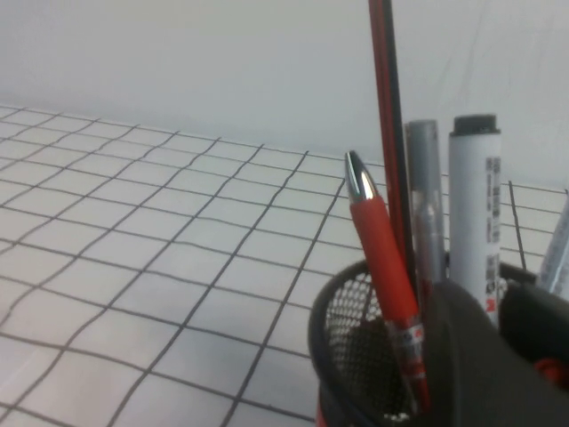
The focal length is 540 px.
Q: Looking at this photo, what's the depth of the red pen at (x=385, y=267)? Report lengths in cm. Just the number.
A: 17.0
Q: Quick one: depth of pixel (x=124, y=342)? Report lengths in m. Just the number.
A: 0.296
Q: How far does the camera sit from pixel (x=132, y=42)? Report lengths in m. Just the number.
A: 0.573
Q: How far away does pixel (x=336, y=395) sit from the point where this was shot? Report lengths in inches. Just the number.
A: 5.3
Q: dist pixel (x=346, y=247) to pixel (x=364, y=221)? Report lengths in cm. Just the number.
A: 22.3
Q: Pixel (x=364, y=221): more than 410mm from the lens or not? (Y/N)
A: N
